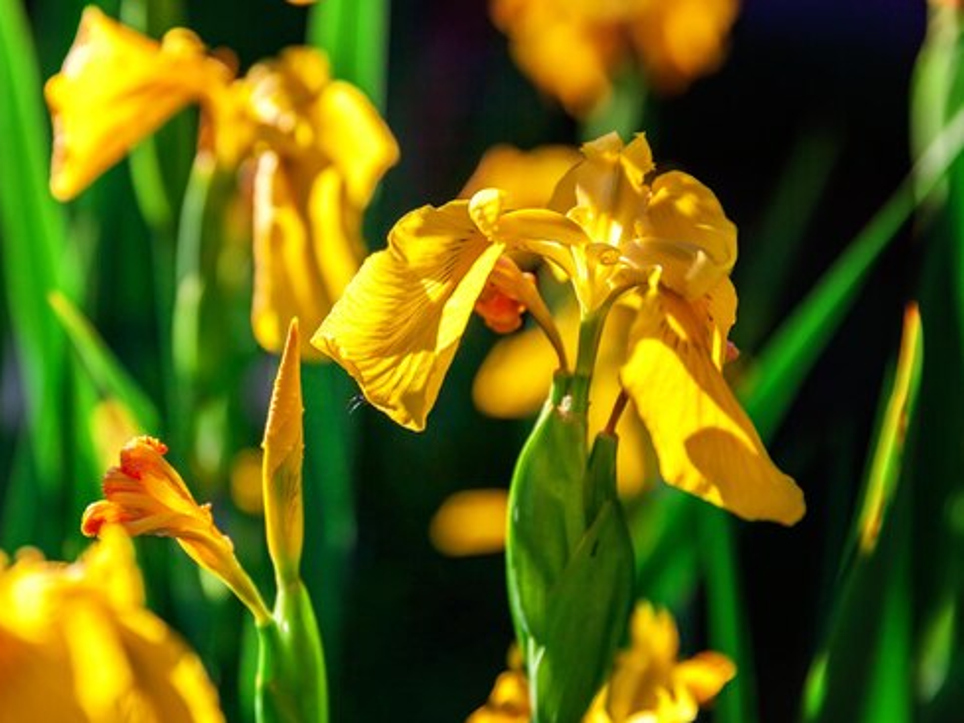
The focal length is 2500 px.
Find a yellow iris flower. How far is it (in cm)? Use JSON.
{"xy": [601, 269], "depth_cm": 43.9}
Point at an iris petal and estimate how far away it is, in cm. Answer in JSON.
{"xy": [700, 415], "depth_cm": 42.8}
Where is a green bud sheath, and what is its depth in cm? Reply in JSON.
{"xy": [565, 571], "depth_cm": 43.8}
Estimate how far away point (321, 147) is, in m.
0.564
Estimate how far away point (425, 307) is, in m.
0.428
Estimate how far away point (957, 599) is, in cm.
55.2
